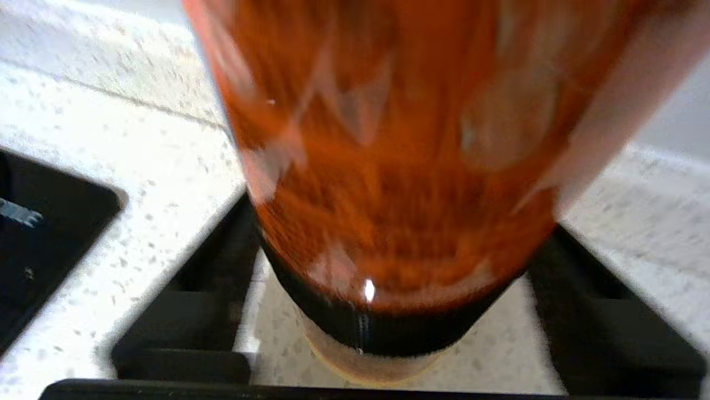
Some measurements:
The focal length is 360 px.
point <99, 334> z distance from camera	13 centimetres
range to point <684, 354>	6 centimetres
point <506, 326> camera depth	14 centimetres
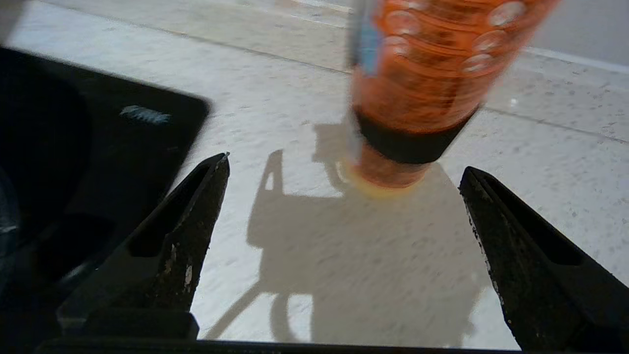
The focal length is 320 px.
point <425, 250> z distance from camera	19 centimetres
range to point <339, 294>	18 centimetres
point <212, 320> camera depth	17 centimetres
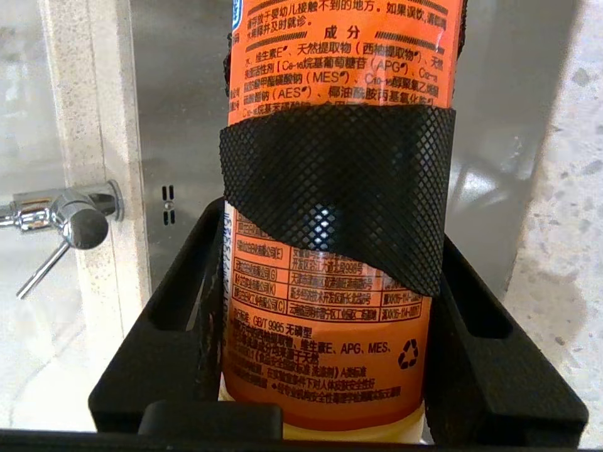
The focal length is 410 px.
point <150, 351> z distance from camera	8 centimetres
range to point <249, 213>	9 centimetres
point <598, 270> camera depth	13 centimetres
